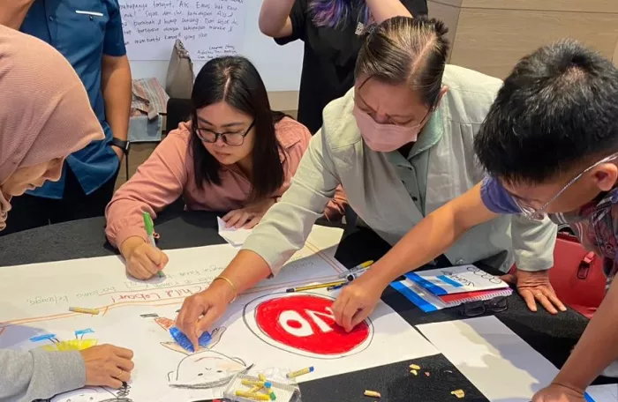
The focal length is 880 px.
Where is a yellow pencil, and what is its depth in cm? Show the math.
Pixel: (317, 286)
Endpoints: (286, 291), (347, 281)
Size in pixels = sqrt((347 - 286)**2 + (291 - 281)**2) = 62 px
Physical size ~ 11.8 cm
Distance = focal length * physical size / size in pixels = 880 * 11.8 / 62 = 167.5 cm
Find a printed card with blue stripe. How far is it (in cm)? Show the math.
Pixel: (456, 280)
Endpoints: (405, 276), (508, 285)
Size in pixels = sqrt((508 - 405)**2 + (285 - 276)**2) = 103 px
Physical size ~ 19.9 cm
Distance = focal length * physical size / size in pixels = 880 * 19.9 / 103 = 170.0 cm
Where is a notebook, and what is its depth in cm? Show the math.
Pixel: (445, 300)
Endpoints: (390, 286), (509, 295)
Size in pixels = sqrt((509 - 390)**2 + (295 - 286)**2) = 119 px
Physical size ~ 22.5 cm
Distance = focal length * physical size / size in pixels = 880 * 22.5 / 119 = 166.4 cm
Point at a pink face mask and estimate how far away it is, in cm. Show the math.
Pixel: (383, 133)
Endpoints: (357, 124), (415, 140)
Size in pixels = sqrt((415 - 357)**2 + (140 - 124)**2) = 60 px
Physical size ~ 11.2 cm
Distance = focal length * physical size / size in pixels = 880 * 11.2 / 60 = 164.3 cm
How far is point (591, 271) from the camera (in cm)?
189.2
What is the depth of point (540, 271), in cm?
170.0
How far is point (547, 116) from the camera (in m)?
1.293
